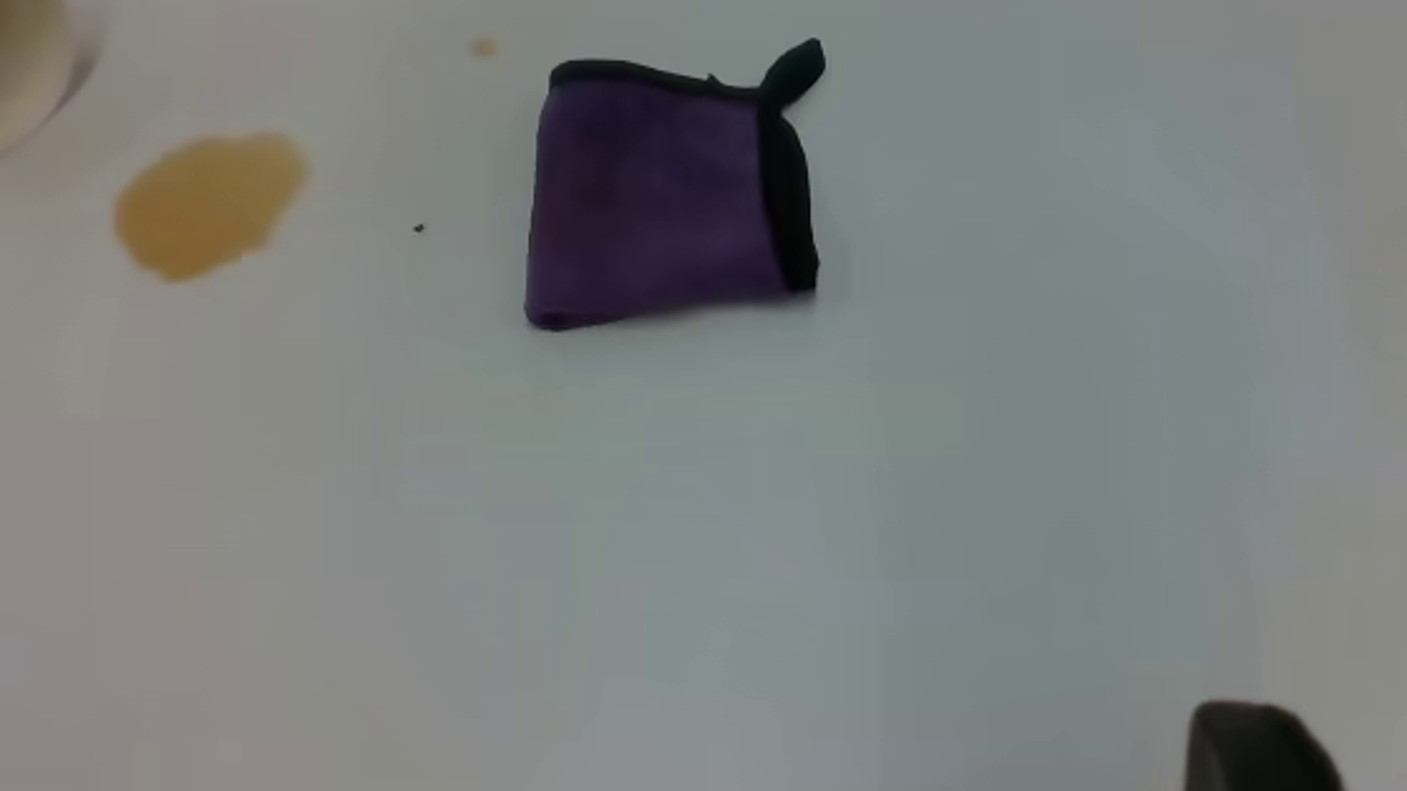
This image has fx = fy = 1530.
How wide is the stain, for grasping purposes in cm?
around 7.6cm
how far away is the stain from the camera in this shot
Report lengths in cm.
around 59.0cm
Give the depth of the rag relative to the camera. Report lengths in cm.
around 56.5cm
